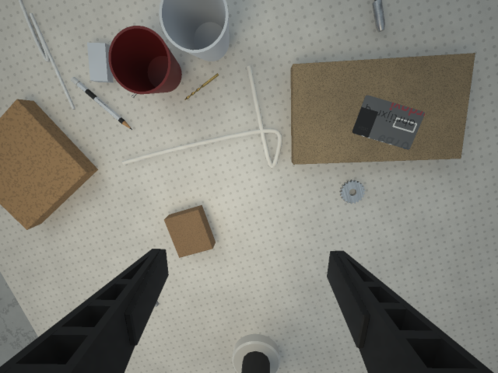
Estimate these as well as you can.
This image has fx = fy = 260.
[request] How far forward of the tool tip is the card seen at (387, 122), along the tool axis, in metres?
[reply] Looks like 0.275 m.
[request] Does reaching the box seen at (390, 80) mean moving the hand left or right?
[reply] Should be right.
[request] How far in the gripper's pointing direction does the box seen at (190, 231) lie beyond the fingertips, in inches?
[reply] Approx. 10.9 in.
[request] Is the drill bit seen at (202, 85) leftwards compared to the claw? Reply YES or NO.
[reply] YES
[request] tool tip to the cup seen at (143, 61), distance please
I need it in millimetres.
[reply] About 371 mm from the cup seen at (143, 61).
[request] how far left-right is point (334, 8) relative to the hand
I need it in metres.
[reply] Should be 0.119 m to the right.
